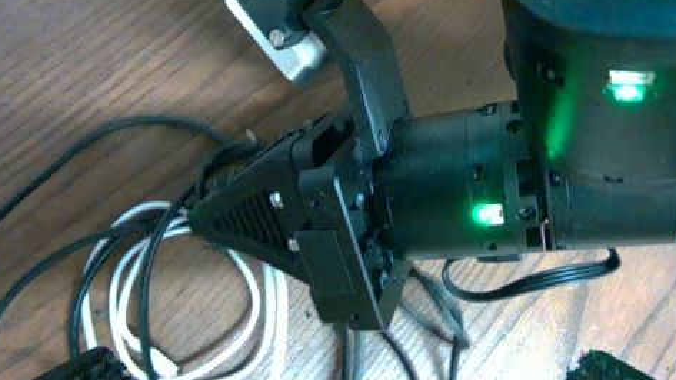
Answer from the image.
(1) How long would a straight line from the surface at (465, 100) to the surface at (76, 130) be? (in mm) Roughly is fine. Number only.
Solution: 221
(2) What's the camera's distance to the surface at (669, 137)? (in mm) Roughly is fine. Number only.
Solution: 86
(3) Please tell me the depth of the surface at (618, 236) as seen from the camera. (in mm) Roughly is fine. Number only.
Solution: 135
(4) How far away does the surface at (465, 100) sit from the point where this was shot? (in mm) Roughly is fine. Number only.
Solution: 292
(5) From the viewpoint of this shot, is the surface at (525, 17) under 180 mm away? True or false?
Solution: true
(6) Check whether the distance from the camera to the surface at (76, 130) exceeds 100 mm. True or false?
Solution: true
